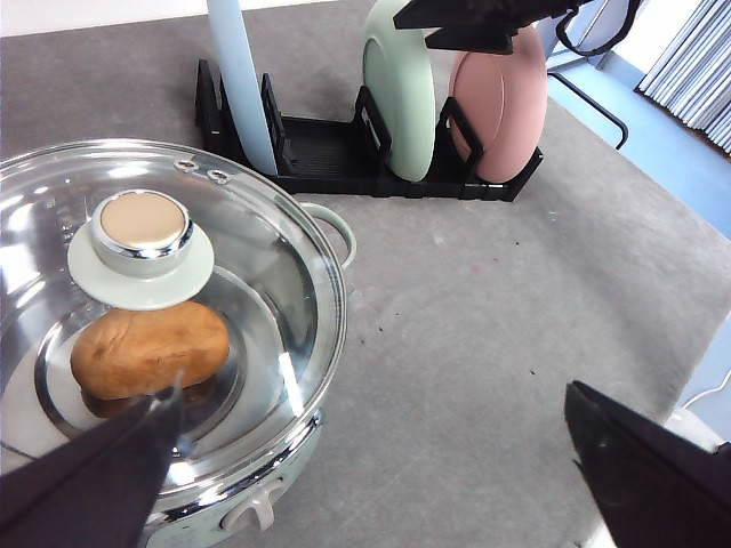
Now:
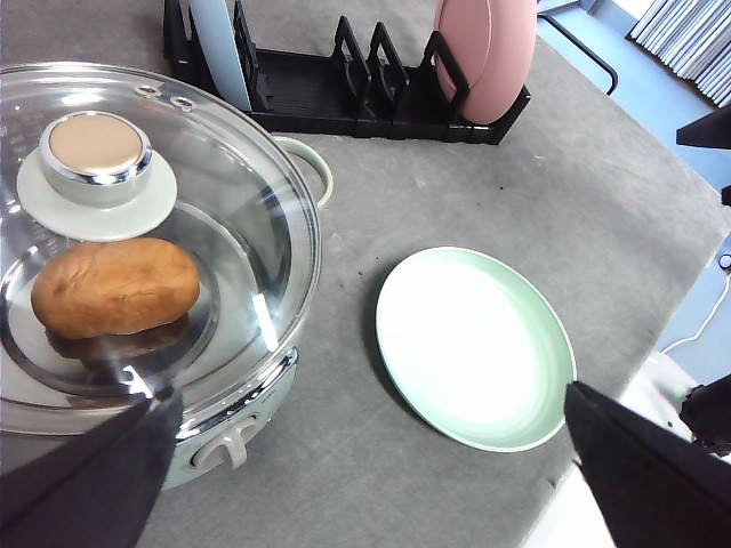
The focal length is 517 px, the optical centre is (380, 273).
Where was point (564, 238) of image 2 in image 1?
[582, 292]
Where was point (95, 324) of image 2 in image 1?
[130, 385]
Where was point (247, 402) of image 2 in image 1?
[275, 465]
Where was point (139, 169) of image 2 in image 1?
[182, 243]
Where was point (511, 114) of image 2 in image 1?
[525, 173]
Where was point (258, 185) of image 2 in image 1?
[286, 249]
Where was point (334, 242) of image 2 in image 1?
[355, 298]
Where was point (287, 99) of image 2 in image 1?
[310, 163]
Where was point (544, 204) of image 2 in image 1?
[560, 259]
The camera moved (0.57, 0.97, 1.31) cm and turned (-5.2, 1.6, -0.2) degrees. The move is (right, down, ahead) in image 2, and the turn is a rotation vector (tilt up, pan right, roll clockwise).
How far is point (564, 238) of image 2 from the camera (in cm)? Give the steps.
Same point in image 1: (582, 292)
Lens distortion: small
Without the rotation = (582, 292) rotated by (5.2, -1.6, 0.2) degrees = (566, 246)
Disparity in y = 246 - 238 = 8 px, too small to triangulate
Depth ≈ 64.4 cm
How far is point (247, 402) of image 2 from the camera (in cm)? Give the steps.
Same point in image 1: (275, 465)
Lens distortion: small
Without the rotation = (275, 465) rotated by (5.2, -1.6, 0.2) degrees = (263, 414)
Disparity in x = 263 - 247 = 16 px
Pixels from centre = 263 - 380 = -117 px
Depth = (focal length × move right - pixels from centre × move ahead) / disparity = (517 × 0.57 - (-117) × 1.31) / 16 = (294.69 - (-153.27)) / 16 = 447.96 / 16 = 28.0 cm
